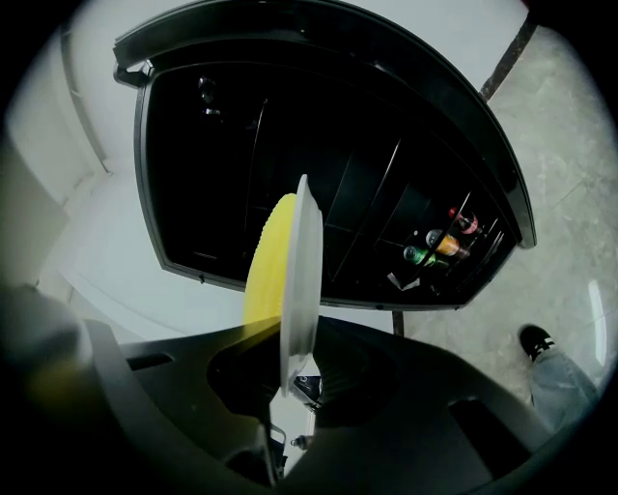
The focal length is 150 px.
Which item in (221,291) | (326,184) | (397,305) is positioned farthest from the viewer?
(221,291)

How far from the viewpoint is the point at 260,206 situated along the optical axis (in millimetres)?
465

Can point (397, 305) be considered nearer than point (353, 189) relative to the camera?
Yes

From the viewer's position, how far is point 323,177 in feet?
1.36

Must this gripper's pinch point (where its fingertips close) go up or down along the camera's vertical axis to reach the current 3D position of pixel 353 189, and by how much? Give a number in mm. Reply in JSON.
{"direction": "up", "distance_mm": 229}

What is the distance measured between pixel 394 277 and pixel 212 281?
45.2cm

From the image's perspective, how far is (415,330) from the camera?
0.66 metres

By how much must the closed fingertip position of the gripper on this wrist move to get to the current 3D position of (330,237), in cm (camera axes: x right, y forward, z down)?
(7.5, 34.9, -8.3)

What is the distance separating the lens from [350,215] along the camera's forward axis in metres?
0.47

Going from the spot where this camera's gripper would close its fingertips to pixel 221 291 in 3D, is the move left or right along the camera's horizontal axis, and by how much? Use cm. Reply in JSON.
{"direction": "left", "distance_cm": 37.4}

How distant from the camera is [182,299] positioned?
51.3 centimetres

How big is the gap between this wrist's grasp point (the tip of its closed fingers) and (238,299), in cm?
58.3

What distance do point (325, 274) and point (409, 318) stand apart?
771 millimetres

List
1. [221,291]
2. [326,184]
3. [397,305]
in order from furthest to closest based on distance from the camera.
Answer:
[221,291]
[326,184]
[397,305]

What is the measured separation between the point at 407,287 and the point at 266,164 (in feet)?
1.77

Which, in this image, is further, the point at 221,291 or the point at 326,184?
the point at 221,291

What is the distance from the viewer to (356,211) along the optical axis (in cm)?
46.8

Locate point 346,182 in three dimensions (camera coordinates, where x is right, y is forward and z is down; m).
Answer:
(0.111, 0.411, -0.194)

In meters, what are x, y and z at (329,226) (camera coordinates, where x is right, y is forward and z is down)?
(0.071, 0.494, -0.069)

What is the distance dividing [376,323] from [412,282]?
0.48 meters

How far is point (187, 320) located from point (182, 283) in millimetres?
167

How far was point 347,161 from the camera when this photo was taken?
1.265 ft

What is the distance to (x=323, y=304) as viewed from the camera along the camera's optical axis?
0.992 feet

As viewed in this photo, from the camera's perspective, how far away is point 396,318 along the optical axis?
0.75 meters

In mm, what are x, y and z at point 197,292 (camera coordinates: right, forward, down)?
(-496, 540, 203)

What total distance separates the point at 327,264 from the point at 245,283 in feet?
0.63

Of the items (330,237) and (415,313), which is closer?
(330,237)
